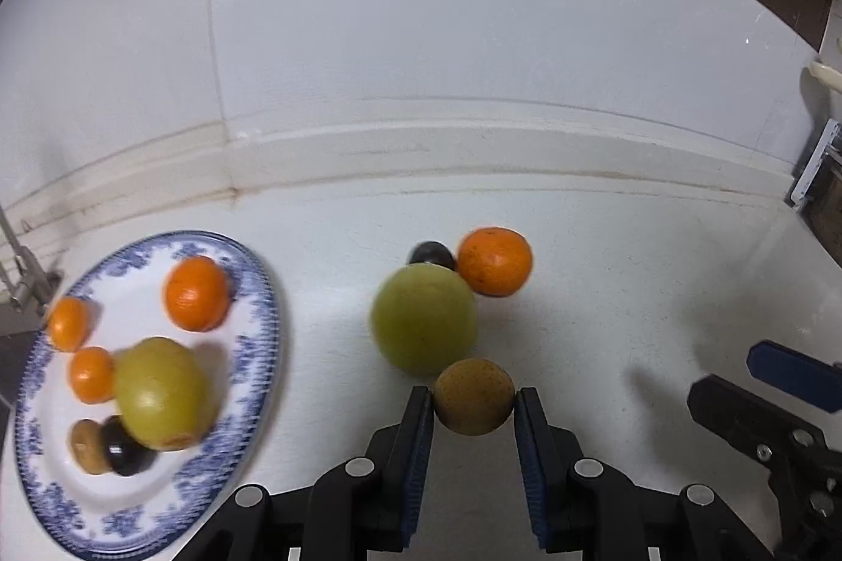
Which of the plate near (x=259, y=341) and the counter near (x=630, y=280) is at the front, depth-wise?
The plate sits closer.
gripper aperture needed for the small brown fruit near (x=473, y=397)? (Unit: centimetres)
I'd estimate 3 centimetres.
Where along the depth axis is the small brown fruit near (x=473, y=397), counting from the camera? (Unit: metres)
Somewhere near 0.12 metres.
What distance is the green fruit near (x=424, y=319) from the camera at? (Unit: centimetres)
15 centimetres from the camera.
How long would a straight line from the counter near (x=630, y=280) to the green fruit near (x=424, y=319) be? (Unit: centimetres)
Close to 16 centimetres.
